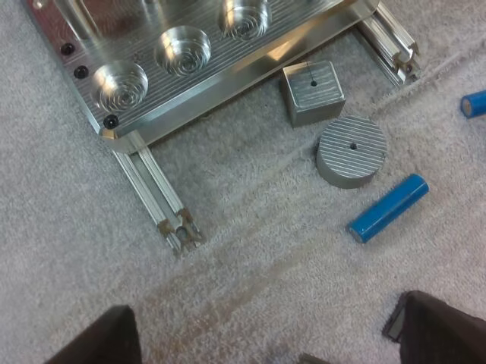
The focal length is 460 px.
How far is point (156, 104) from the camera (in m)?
0.326
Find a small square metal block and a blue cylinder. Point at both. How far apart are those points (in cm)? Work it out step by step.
Small square metal block: pixel (314, 98), depth ≈ 35.3 cm
Blue cylinder: pixel (377, 218), depth ≈ 34.0 cm
Offset in the image plane ≈ 10.1 cm
Depth offset = 35.3 - 34.0 = 1.3 cm
Straight-line distance = sqrt(offset in the image plane^2 + depth offset^2) = sqrt(10.1^2 + 1.3^2) = 10.2 cm
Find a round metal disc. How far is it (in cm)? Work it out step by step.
Location: (351, 155)
Edges: (351, 117), (351, 188)
Apparent size = 188 - 117 = 71 px
Physical size ≈ 5.4 cm
Depth = focal length * physical size / apparent size = 460 * 5.4 / 71 = 35.0 cm
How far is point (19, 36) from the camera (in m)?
0.410
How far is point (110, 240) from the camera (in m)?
0.356
